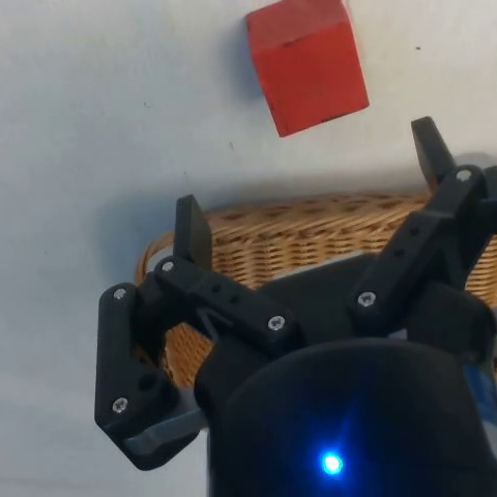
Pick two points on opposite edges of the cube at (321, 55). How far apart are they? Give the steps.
True size ≈ 4.7 cm
Edges: (259, 76), (355, 44)
Apparent size = sqrt((355 - 259)^2 + (76 - 44)^2) = 101 px
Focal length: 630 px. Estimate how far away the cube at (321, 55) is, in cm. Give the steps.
Distance from the camera = focal length * true size / apparent size = 630 * 4.7 / 101 = 29.3 cm
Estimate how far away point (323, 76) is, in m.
0.309
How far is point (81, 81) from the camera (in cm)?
36.0
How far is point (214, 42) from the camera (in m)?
0.348
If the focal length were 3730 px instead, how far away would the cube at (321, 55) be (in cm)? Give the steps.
Distance from the camera = focal length * true size / apparent size = 3730 * 4.7 / 101 = 173.6 cm
